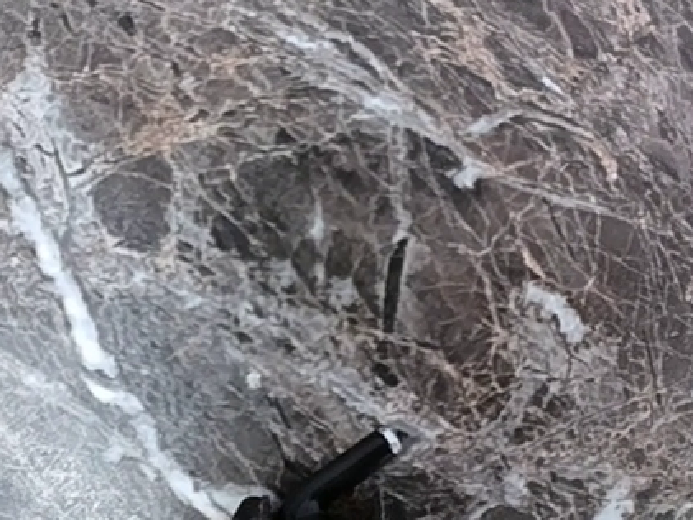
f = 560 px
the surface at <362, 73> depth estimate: 10 cm.
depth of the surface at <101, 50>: 10 cm.
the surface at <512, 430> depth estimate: 10 cm.
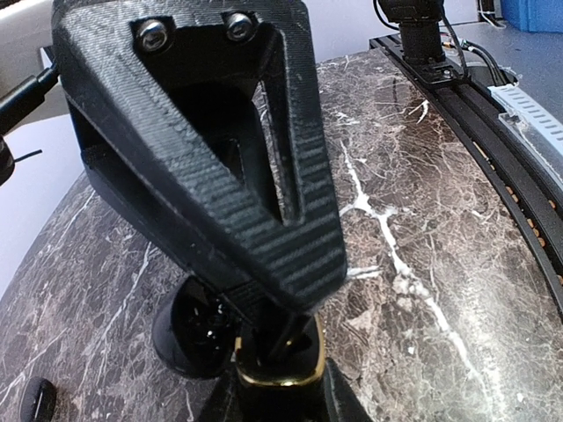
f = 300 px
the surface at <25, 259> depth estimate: 43 cm.
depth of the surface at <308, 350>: 7 cm.
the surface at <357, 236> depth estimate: 22 cm.
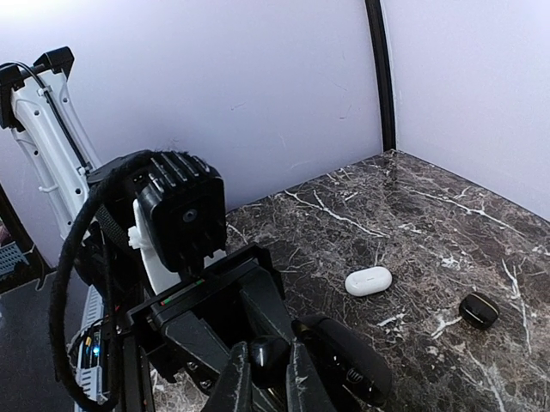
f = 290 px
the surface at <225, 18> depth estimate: 54 cm.
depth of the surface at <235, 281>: 16 cm.
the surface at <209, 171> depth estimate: 12 cm.
